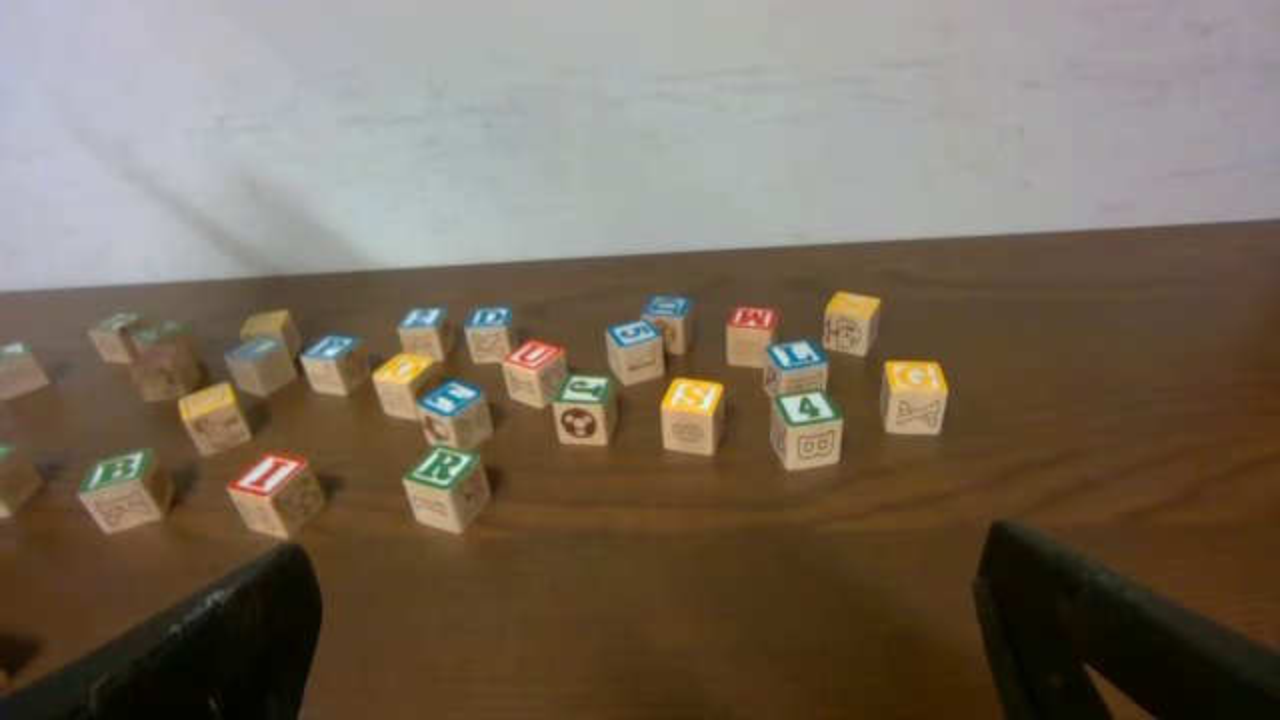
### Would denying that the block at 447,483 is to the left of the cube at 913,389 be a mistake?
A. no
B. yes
B.

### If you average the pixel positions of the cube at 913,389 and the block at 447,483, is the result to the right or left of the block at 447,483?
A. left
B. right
B.

